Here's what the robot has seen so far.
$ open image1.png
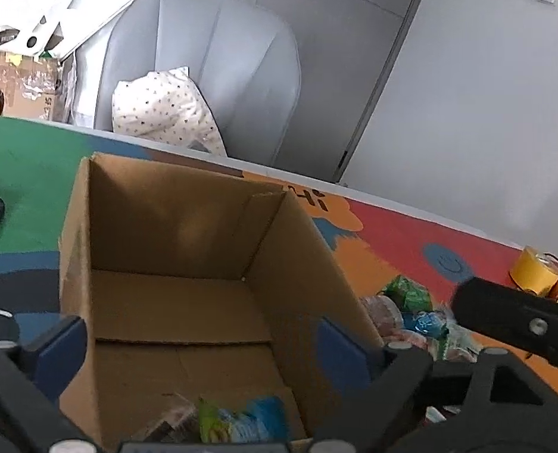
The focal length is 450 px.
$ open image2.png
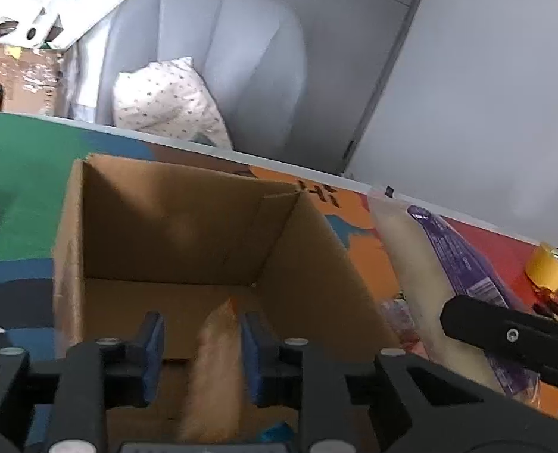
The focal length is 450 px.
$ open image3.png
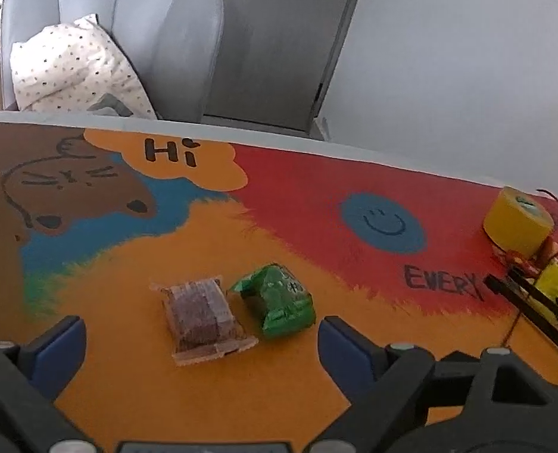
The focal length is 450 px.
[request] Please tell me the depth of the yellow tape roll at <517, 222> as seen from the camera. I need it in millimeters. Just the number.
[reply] 455
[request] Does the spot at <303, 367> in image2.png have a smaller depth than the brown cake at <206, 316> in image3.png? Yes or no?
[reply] yes
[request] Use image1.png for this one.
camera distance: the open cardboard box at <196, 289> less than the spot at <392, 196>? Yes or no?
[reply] yes
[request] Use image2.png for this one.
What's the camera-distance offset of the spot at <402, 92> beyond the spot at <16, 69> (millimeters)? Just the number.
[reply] 483
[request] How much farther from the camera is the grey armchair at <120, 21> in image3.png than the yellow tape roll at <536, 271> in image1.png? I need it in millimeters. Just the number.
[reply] 240
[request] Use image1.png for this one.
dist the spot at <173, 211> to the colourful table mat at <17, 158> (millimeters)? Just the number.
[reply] 223
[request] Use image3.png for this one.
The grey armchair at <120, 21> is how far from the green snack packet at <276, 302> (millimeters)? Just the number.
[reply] 836
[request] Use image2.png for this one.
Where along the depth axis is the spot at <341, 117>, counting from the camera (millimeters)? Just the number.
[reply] 2145
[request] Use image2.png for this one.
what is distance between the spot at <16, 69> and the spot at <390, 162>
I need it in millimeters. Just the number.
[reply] 1601
